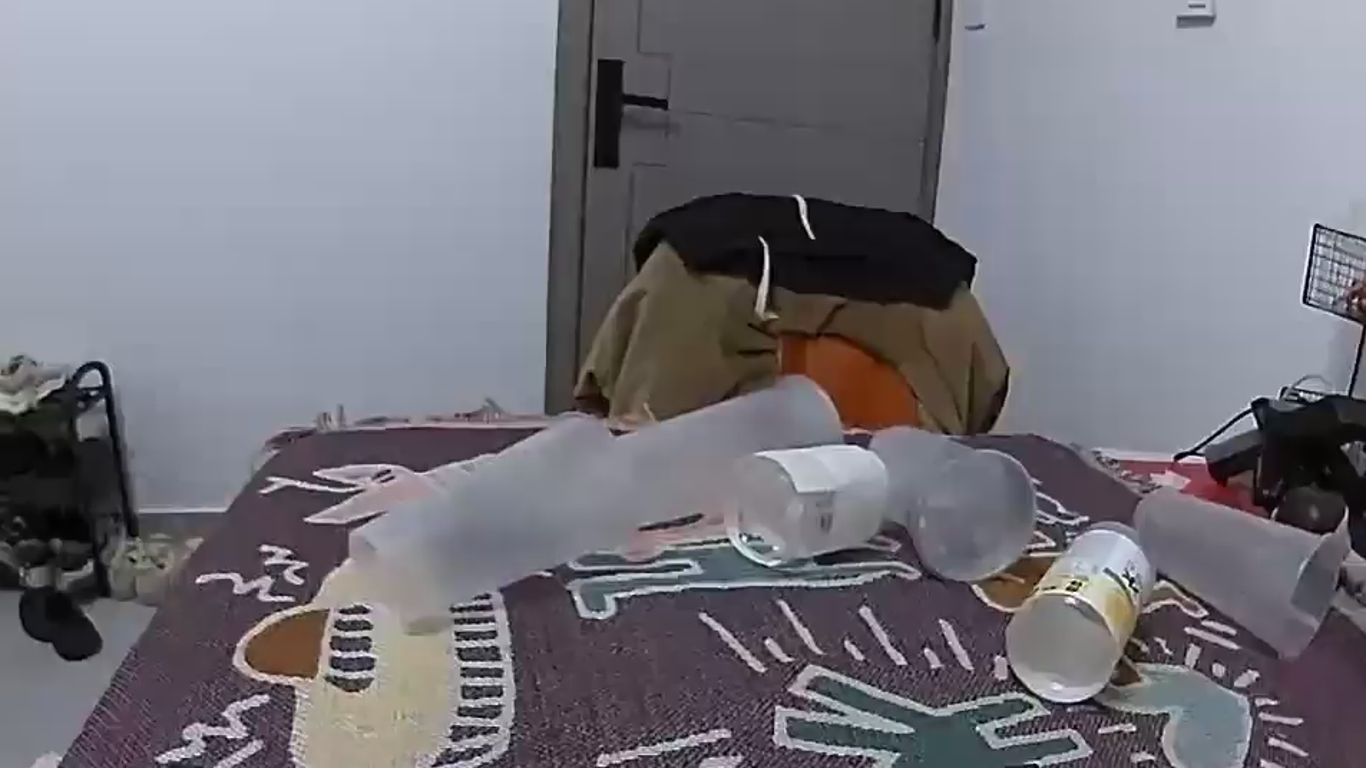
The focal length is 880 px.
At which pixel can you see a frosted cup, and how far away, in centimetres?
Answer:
(1244, 559), 45.1 centimeters
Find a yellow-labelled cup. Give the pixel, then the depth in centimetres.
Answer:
(1080, 616), 38.8 centimeters
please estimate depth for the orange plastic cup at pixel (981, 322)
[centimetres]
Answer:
I don't see any orange plastic cup in this image.
